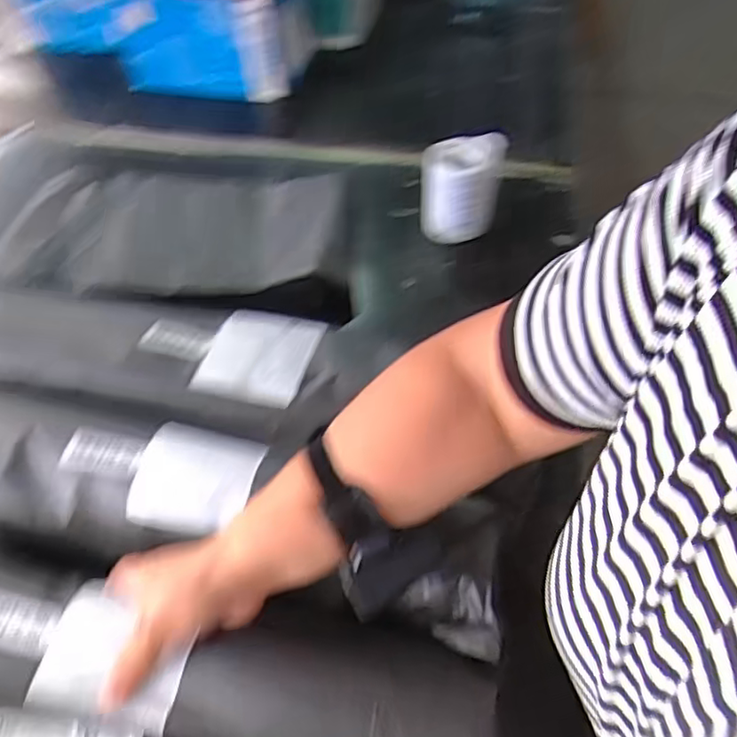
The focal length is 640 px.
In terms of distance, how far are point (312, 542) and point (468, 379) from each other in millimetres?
150

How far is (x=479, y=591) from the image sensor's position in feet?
1.518

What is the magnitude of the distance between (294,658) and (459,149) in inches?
22.40

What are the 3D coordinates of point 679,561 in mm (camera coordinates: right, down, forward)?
(130, 81, 266)

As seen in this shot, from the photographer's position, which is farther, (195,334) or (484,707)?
(195,334)

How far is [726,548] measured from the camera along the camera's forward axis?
0.248 m

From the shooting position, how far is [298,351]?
0.613 m

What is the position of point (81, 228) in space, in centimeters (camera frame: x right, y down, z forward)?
(-36.4, -17.7, 80.8)

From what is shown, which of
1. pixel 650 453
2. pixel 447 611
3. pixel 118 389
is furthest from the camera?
pixel 118 389

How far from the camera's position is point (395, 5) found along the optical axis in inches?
45.61

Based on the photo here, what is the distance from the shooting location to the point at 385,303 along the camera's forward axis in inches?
29.07

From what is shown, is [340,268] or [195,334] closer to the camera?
[195,334]

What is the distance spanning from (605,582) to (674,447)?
82 millimetres

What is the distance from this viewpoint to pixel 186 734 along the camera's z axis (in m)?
0.414

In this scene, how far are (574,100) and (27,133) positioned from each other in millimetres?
895

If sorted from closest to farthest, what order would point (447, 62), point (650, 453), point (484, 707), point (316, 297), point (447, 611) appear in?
point (650, 453) → point (484, 707) → point (447, 611) → point (316, 297) → point (447, 62)

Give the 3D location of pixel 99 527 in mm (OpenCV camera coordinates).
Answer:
(-220, 131, 522)

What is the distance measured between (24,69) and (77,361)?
29.30 inches

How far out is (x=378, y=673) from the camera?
0.445 m

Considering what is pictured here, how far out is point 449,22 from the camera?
1268mm

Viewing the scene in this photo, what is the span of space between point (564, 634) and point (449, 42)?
43.46 inches

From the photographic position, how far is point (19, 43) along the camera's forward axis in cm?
117.1

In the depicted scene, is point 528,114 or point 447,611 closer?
point 447,611
